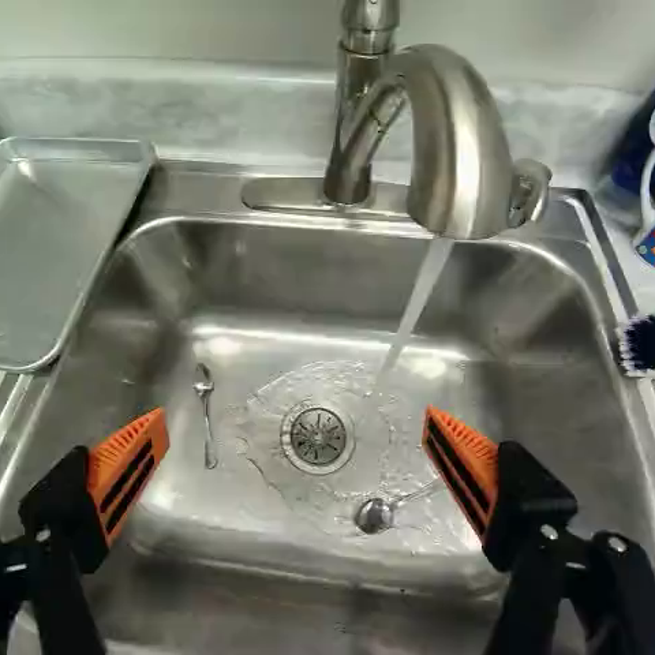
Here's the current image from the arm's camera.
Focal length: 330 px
### Suppose a person claims the faucet is farther from the lens than the drain. Is that person wrong or right?
wrong

### If you ran a tape measure from the lens to each object, which of the drain or the faucet would give the smaller reading?
the faucet

### After a quarter turn clockwise of the image, which of the drain or the faucet lies closer to the left edge?
the drain

### If this photo were cut into a left photo and a right photo, which one, right or left, would the faucet mostly fit into?
right

### In the camera view, does sliding the faucet away from the drain mean moving it right or left?
right

### If this picture were rotated 90 degrees counterclockwise, which of the faucet or the drain would be further left?
the faucet

